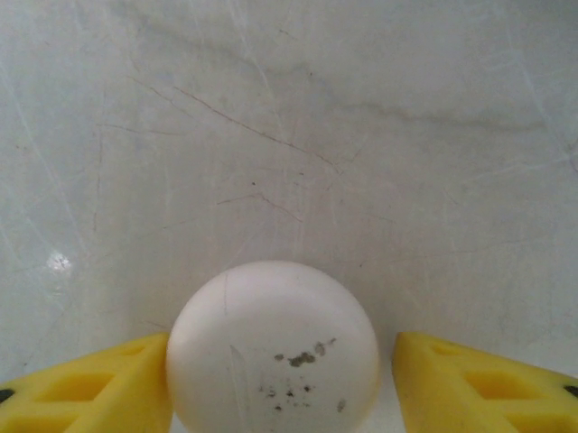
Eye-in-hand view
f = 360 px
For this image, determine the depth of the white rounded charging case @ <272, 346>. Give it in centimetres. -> Its depth is about 7.3 centimetres.
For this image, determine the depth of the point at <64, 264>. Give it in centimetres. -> Its depth is about 9.3 centimetres.
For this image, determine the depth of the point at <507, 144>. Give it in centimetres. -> Its depth is about 8.8 centimetres.
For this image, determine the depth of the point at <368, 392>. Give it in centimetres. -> Its depth is about 7.6 centimetres.
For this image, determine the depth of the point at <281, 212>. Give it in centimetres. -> Its depth is about 9.1 centimetres.
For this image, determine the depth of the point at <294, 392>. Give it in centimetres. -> Its depth is about 7.4 centimetres.
